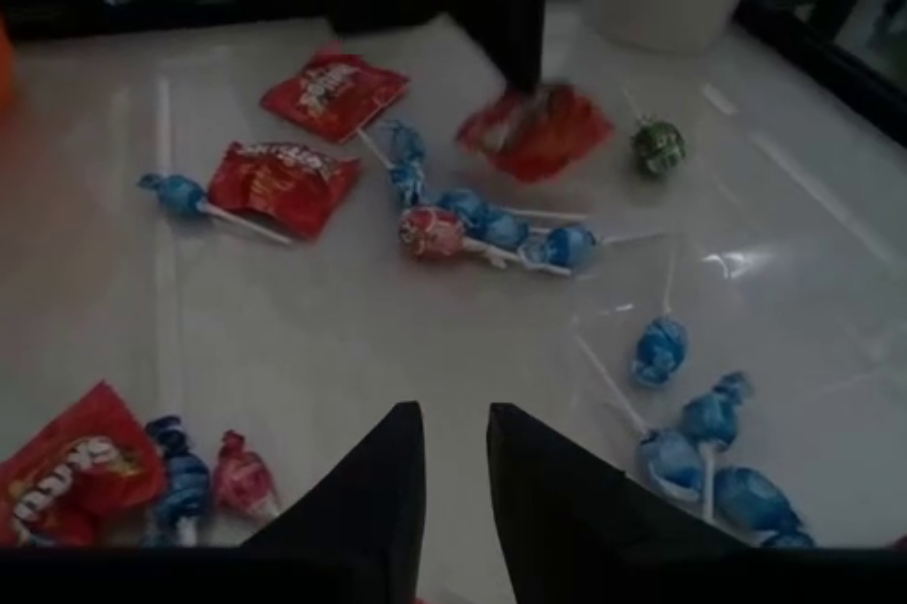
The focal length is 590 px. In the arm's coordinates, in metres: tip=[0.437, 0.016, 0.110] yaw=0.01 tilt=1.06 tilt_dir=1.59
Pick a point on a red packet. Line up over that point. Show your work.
Red packet: pixel (82, 474)
Spot straight below the gripper: (440, 602)
Error right in the image: about -0.120 m
Error up in the image: about 0.032 m
Image right, in the arm's axes = (cos(yaw), sin(yaw)) = (cos(0.01), sin(0.01)) = (1.000, 0.010)
Image up, in the arm's axes = (-sin(yaw), cos(yaw)) = (-0.010, 1.000)
Move = error right * image right + error up * image up = -0.120 * (1.000, 0.010) + 0.032 * (-0.010, 1.000) = (-0.120, 0.031) m
New position = tip + move = (0.437, 0.016) + (-0.120, 0.031) = (0.317, 0.047) m
Length of the move = sqrt((-0.120)^2 + 0.031^2) = 0.124 m
Lined up before the move (within 0.02 m)? 0.124 >= 0.02, so no
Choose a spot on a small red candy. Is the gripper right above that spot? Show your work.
Small red candy: pixel (243, 483)
Spot straight below the gripper: (440, 602)
Error right in the image: about -0.069 m
Error up in the image: about 0.036 m
Image right, in the arm's axes = (cos(yaw), sin(yaw)) = (cos(0.01), sin(0.01)) = (1.000, 0.010)
Image up, in the arm's axes = (-sin(yaw), cos(yaw)) = (-0.010, 1.000)
Move = error right * image right + error up * image up = -0.069 * (1.000, 0.010) + 0.036 * (-0.010, 1.000) = (-0.069, 0.035) m
New position = tip + move = (0.437, 0.016) + (-0.069, 0.035) = (0.368, 0.051) m
Length of the move = sqrt((-0.069)^2 + 0.035^2) = 0.077 m
Lined up (within 0.02 m)? 0.077 >= 0.02, so no
